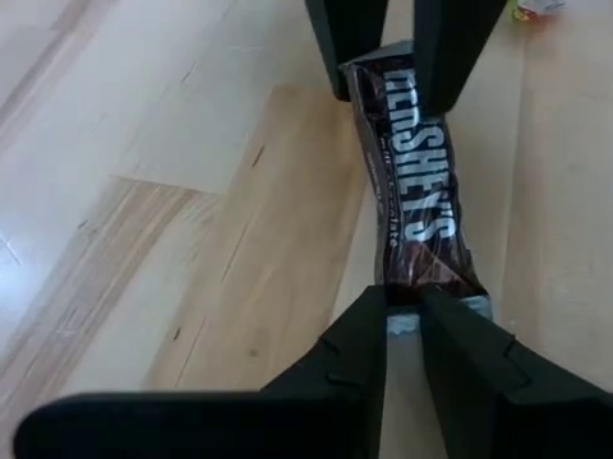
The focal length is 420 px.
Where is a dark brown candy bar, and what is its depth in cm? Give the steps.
Location: (422, 256)
Endpoints: (374, 184), (453, 166)
Size in pixels = √((453 − 374)² + (184 − 166)²) = 81 px
Physical size ≈ 2.2 cm
Distance = focal length × physical size / size in pixels = 420 × 2.2 / 81 = 11.4 cm
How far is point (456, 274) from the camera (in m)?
0.104
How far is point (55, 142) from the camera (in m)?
0.138
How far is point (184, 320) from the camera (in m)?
0.109
